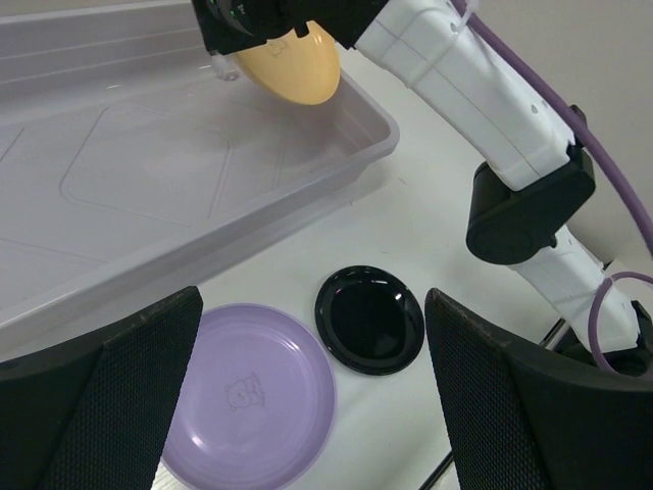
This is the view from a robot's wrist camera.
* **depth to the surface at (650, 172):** 0.63 m
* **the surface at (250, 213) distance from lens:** 0.43 m
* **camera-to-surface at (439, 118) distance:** 0.82 m
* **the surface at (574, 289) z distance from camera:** 0.40 m
